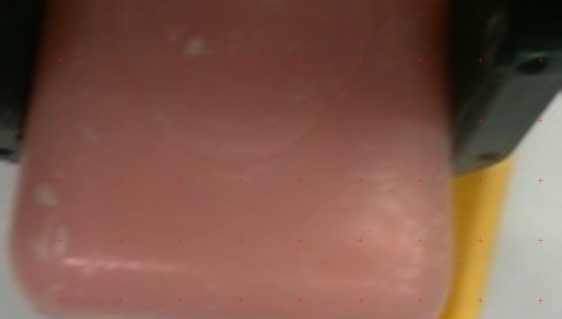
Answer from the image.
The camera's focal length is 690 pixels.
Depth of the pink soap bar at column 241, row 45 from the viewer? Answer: That's 7.2cm.
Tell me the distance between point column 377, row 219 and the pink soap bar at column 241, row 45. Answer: That's roughly 2.3cm.
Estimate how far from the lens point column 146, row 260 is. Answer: That's 6.9cm.
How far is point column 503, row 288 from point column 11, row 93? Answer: Looks like 14.3cm.
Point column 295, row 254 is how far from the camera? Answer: Maybe 6.9cm.
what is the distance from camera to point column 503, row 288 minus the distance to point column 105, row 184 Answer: Around 10.9cm deeper.
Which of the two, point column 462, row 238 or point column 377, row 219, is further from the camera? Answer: Probably point column 462, row 238.
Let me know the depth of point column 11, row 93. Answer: I'd estimate 7.5cm.
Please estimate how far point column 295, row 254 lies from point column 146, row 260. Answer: Best guess: 1.5cm.
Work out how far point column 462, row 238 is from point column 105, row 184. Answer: It comes to 9.4cm.
